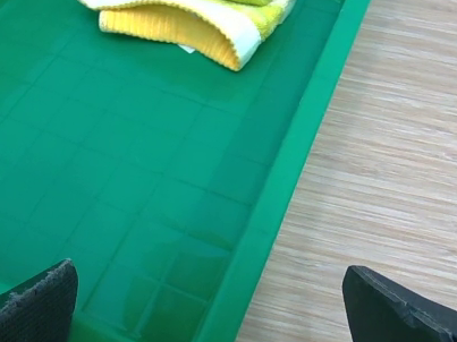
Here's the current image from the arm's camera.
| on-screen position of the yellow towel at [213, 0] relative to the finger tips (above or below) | above |
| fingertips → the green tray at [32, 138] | 16.0 centimetres |
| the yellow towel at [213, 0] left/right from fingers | 0.2 centimetres to the left |
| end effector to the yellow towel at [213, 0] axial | 18.5 centimetres |
